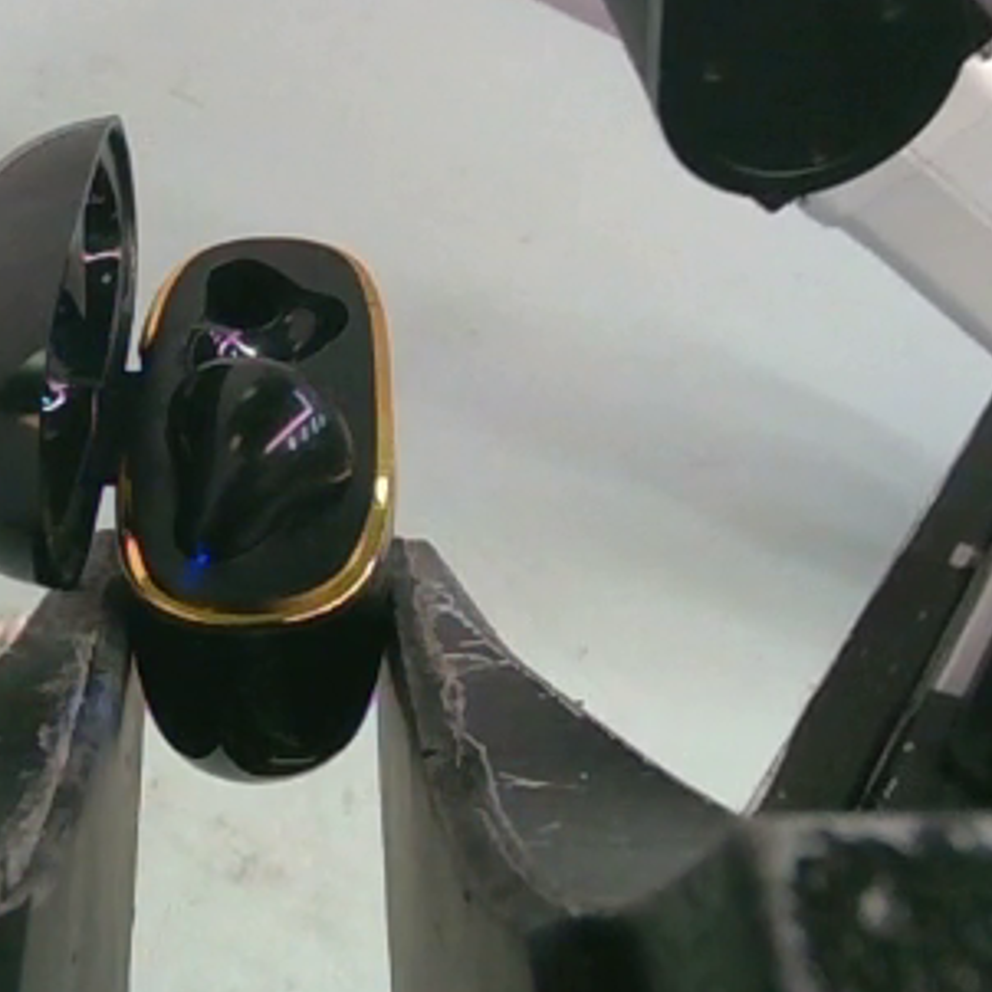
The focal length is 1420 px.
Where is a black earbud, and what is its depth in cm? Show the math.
Position in the image: (254, 431)
Opposite edges: (172, 464), (355, 447)
Span in pixels = sqrt((355 - 172)^2 + (464 - 447)^2) = 184 px
Real span: about 1.5 cm
Distance from the camera = focal length * real span / span in pixels = 1420 * 1.5 / 184 = 11.6 cm
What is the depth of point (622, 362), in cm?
60.5
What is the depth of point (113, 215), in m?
0.127
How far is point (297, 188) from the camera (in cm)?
65.6
